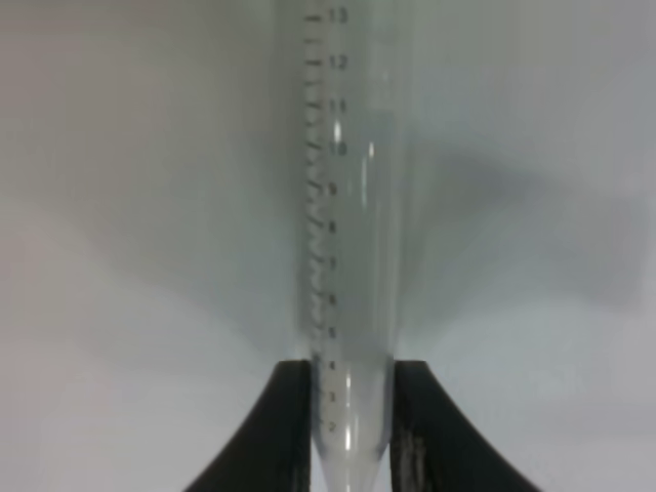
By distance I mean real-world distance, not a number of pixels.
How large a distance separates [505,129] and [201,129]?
0.194ft

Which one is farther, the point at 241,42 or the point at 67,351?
the point at 67,351

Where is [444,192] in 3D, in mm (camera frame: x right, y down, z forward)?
(23, -11, 125)

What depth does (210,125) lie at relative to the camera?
4.83 inches

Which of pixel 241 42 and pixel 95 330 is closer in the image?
pixel 241 42

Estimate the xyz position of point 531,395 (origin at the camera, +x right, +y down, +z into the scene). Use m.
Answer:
(0.044, 0.033, 0.139)

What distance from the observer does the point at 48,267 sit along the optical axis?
13.4 cm

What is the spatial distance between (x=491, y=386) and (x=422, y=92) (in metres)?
0.066

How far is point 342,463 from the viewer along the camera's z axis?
0.134m

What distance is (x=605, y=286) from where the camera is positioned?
13.0 cm

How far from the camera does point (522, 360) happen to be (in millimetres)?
136

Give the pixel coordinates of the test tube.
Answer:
(349, 205)

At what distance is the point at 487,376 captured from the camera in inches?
5.42

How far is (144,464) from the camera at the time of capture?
0.490 feet

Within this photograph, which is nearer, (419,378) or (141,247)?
(419,378)

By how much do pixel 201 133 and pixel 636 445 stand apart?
11.7 centimetres

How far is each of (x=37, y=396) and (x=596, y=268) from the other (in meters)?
0.126

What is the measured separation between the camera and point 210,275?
133mm
